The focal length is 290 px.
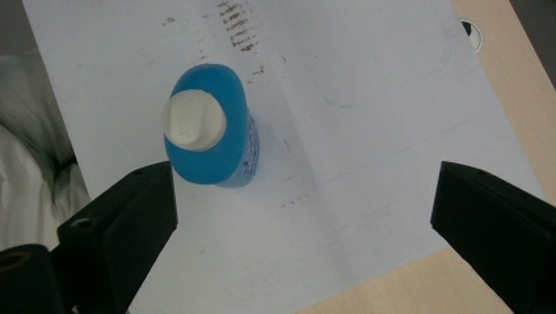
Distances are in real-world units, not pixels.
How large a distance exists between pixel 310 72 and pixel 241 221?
7.77 inches

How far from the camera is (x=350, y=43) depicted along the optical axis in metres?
0.353

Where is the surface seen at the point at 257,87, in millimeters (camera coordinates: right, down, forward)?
(-24, -85, 347)

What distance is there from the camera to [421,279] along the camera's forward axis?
331 millimetres

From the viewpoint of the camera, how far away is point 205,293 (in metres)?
0.323

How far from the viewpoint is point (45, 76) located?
47.5cm

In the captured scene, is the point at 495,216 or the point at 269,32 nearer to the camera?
the point at 495,216

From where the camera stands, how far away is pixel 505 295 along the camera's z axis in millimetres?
71

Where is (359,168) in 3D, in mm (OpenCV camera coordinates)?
(98, 14, 338)

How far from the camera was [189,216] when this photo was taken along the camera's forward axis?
1.087ft

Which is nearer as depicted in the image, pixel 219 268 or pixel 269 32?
pixel 219 268

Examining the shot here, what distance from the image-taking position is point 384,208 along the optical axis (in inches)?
13.15

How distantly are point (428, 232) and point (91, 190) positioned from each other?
1.307 ft

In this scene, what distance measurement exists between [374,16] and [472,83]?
0.484ft

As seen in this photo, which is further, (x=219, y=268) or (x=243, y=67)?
(x=243, y=67)

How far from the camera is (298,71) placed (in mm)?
349

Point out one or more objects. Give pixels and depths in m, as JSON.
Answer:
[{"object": "bottle", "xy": [209, 134], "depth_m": 0.147}]

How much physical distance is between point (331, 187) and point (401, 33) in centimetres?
21.4
